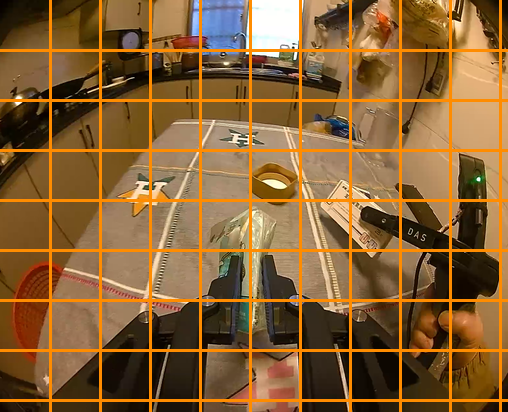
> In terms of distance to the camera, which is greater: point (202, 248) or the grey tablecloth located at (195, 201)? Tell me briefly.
Probably the grey tablecloth located at (195, 201).
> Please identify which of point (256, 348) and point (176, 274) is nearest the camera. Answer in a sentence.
Point (256, 348) is nearer.
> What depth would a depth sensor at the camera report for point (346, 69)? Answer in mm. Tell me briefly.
Depth: 1050 mm.
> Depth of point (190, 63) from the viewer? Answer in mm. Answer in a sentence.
It's 1328 mm away.
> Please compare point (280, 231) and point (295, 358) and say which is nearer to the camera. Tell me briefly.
Closer: point (295, 358)
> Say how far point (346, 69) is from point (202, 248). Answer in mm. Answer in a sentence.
I get 1474 mm.
